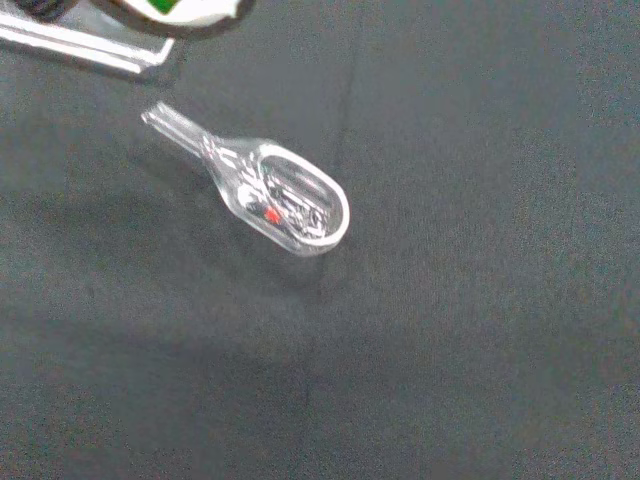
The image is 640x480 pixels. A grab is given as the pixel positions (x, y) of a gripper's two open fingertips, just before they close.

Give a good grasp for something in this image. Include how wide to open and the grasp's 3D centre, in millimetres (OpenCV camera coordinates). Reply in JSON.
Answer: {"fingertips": [[312, 149], [325, 296]], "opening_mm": 78, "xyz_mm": [-2, -10, 272]}

